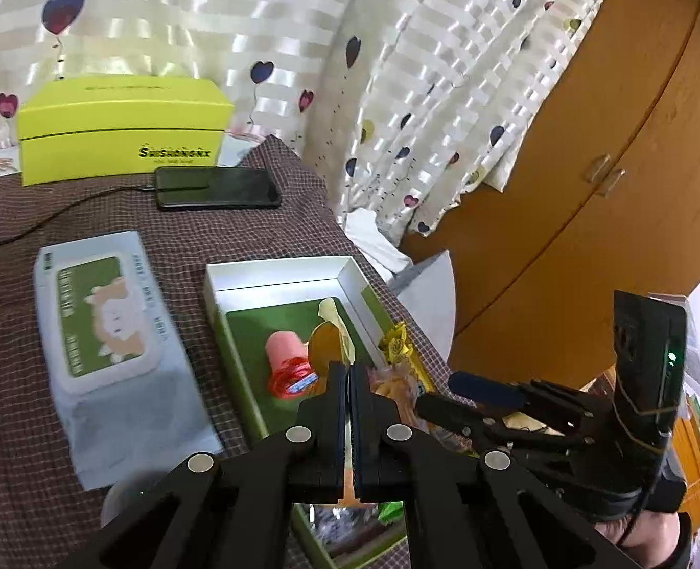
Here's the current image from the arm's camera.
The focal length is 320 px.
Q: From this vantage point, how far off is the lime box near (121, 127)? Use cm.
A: 24.9
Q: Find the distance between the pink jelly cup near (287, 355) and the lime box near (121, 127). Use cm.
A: 31.2
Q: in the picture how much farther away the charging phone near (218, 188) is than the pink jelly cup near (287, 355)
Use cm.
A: 12.9
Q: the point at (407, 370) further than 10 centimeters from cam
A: Yep
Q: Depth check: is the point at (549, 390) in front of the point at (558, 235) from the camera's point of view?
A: Yep
